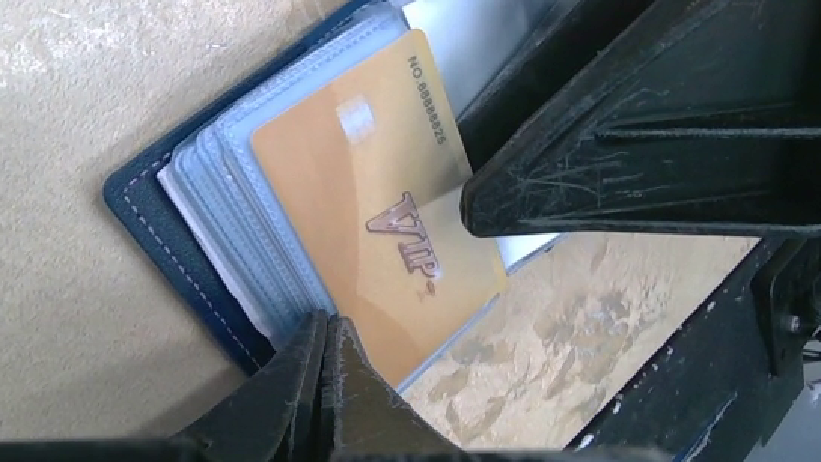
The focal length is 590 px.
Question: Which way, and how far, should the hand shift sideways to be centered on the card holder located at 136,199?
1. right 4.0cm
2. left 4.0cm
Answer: 2.

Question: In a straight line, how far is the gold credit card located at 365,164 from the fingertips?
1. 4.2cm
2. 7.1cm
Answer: 1.

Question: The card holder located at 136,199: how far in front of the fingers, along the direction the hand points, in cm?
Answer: 0.8cm

